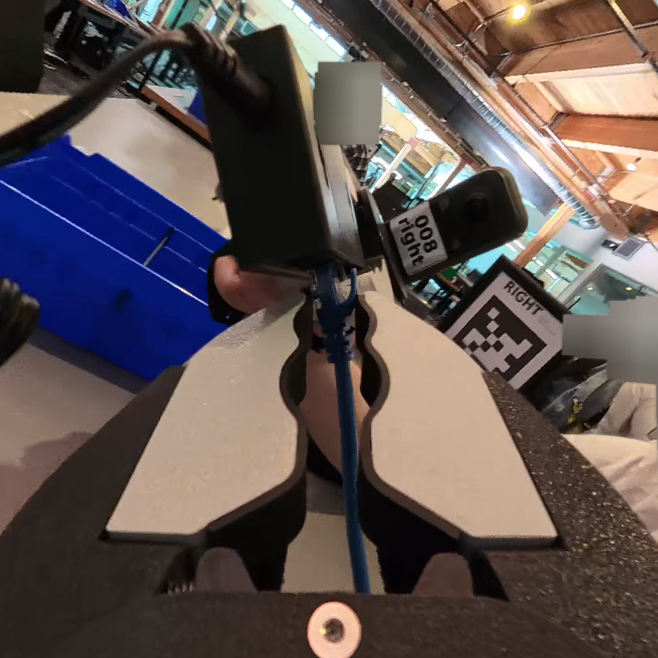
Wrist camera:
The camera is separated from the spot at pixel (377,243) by 24.8 cm.
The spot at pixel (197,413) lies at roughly 8.4 cm from the camera.
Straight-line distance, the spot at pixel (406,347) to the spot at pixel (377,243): 15.5 cm.
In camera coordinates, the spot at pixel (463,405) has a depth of 8.6 cm.
